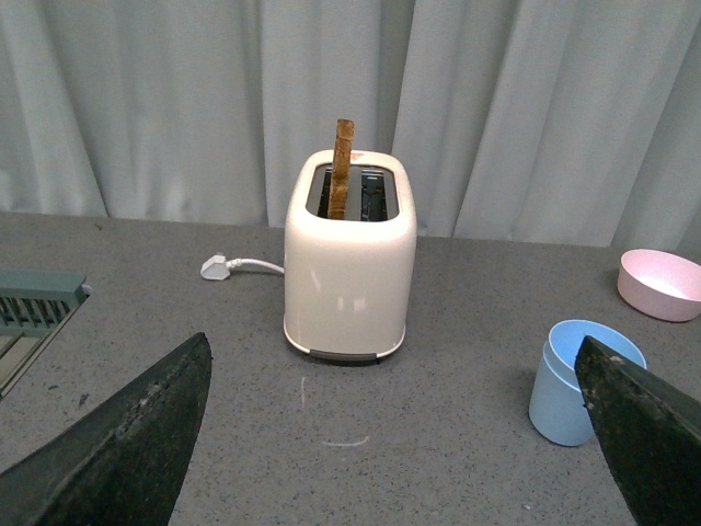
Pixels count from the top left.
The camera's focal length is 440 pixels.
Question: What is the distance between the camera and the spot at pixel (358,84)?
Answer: Looking through the camera, the spot at pixel (358,84) is about 0.596 meters away.

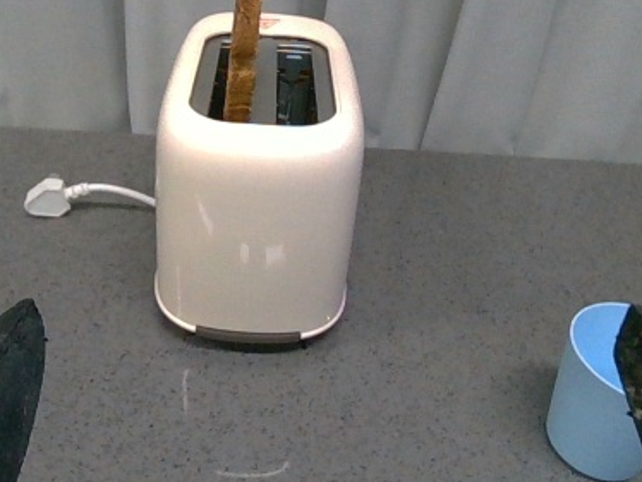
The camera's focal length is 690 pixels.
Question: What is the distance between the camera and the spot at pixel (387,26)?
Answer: Looking through the camera, the spot at pixel (387,26) is about 0.653 meters away.

